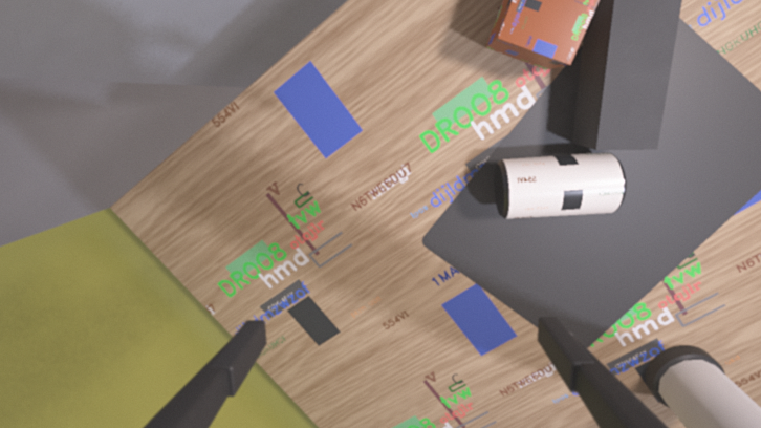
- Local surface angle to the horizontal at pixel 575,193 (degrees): 1
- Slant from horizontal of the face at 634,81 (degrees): 0
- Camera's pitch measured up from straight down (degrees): 20
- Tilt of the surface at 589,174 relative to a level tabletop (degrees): 32
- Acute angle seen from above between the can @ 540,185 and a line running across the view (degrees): 6
